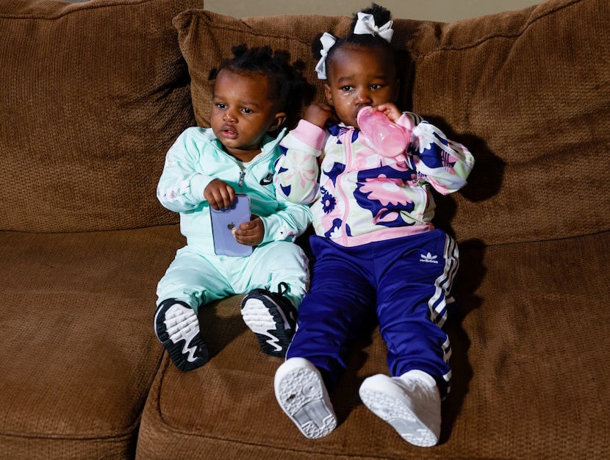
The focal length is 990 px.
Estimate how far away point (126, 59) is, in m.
1.994
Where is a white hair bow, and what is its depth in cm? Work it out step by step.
Location: (324, 53)
Edge pixels: (319, 79), (328, 33)
Apparent span = sqrt((328 - 319)^2 + (79 - 33)^2) = 47 px
Physical span ≈ 9.2 cm
Depth = focal length * physical span / apparent span = 990 * 9.2 / 47 = 193.8 cm
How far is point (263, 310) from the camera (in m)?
1.709
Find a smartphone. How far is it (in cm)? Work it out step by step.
Location: (228, 225)
Edge pixels: (225, 255), (237, 193)
Apparent span = sqrt((237 - 225)^2 + (255 - 193)^2) = 63 px
Physical span ≈ 12.0 cm
Depth = focal length * physical span / apparent span = 990 * 12.0 / 63 = 188.6 cm
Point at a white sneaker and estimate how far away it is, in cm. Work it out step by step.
Location: (406, 405)
Edge pixels: (369, 377), (439, 430)
Apparent span = sqrt((439 - 369)^2 + (430 - 377)^2) = 88 px
Physical span ≈ 13.7 cm
Depth = focal length * physical span / apparent span = 990 * 13.7 / 88 = 154.1 cm
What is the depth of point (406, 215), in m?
1.873
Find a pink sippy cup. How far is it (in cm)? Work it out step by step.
Location: (381, 132)
Edge pixels: (359, 110), (402, 153)
Apparent span = sqrt((402 - 359)^2 + (153 - 110)^2) = 61 px
Physical span ≈ 11.2 cm
Depth = focal length * physical span / apparent span = 990 * 11.2 / 61 = 181.8 cm
